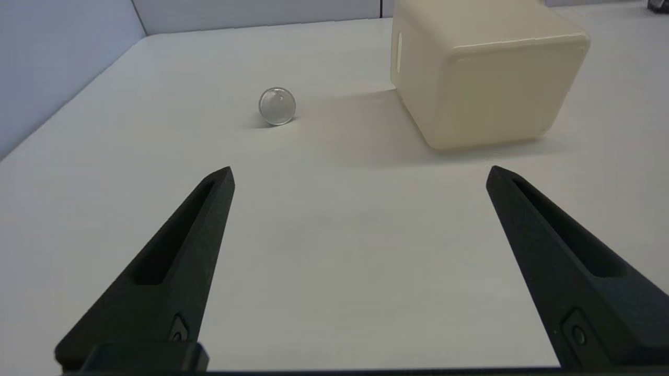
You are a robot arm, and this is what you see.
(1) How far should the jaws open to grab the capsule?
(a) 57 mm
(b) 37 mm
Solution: b
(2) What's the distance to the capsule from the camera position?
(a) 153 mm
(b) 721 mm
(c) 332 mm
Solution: c
